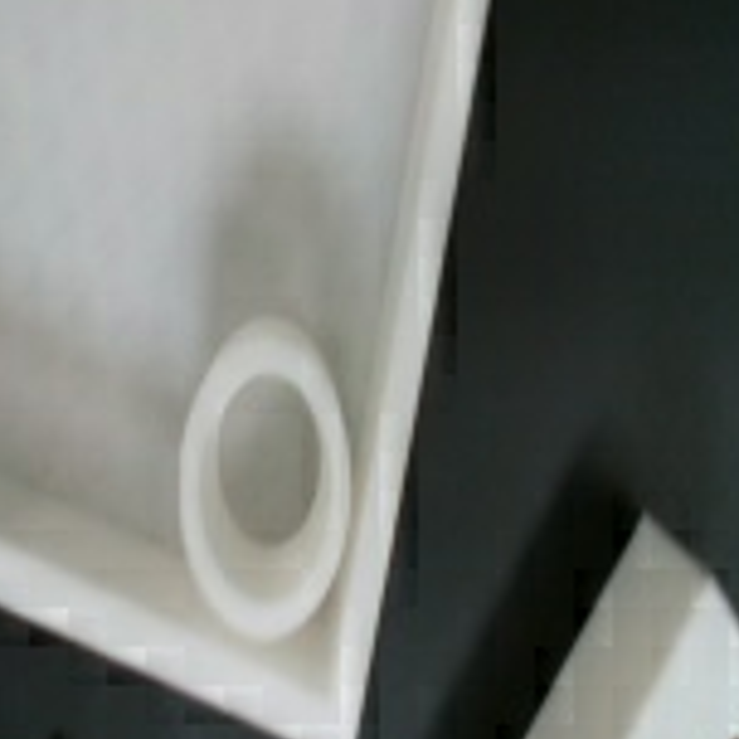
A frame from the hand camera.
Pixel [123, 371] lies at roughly 16.7 cm from the camera.
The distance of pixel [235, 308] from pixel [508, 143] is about 6.4 cm.
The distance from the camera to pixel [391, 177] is 17.0 cm.
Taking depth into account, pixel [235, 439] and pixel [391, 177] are 4.8 cm apart.
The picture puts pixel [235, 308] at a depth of 16.9 cm.
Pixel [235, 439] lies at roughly 16.9 cm from the camera.
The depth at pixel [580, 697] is 17.6 cm.
